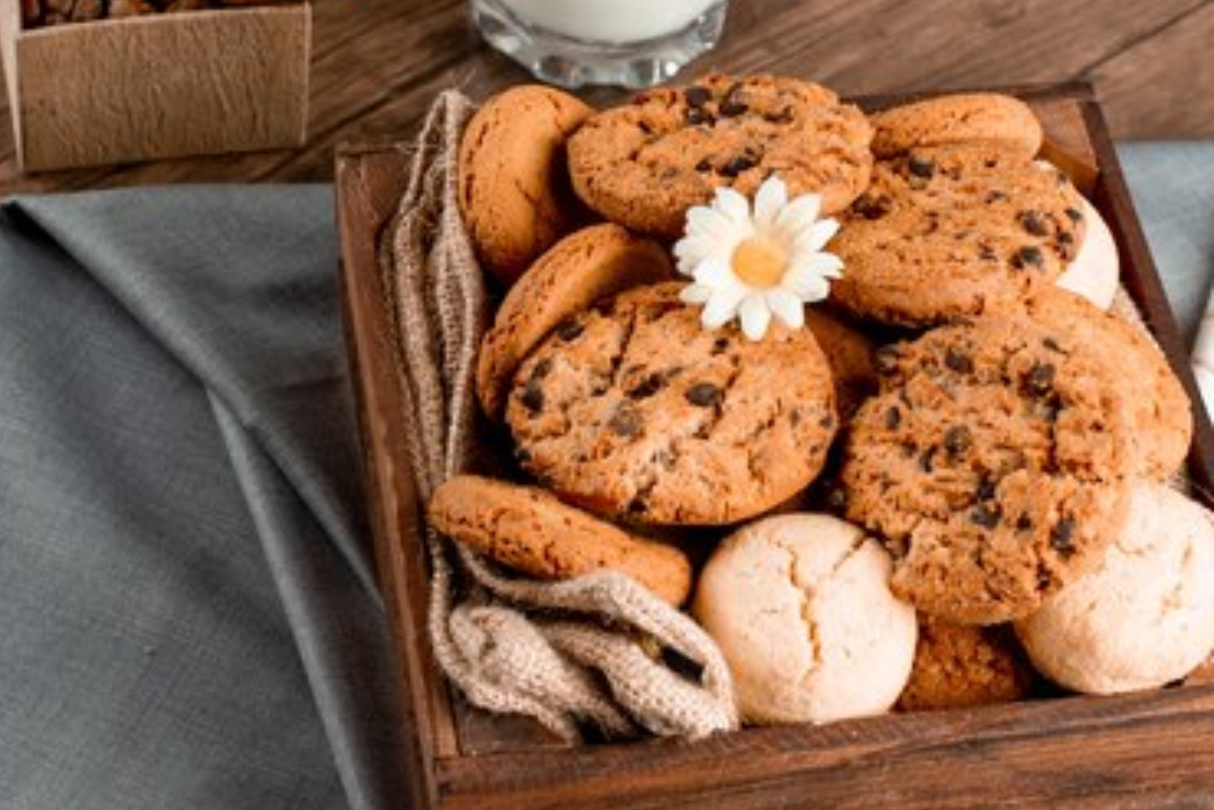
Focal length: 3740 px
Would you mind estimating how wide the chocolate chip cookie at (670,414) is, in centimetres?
Around 6.7cm, I'd say.

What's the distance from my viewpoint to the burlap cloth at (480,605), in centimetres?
It's about 77.5cm away.

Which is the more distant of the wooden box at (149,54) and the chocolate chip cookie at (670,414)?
I think the wooden box.

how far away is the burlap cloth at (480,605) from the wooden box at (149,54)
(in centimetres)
~21.8cm

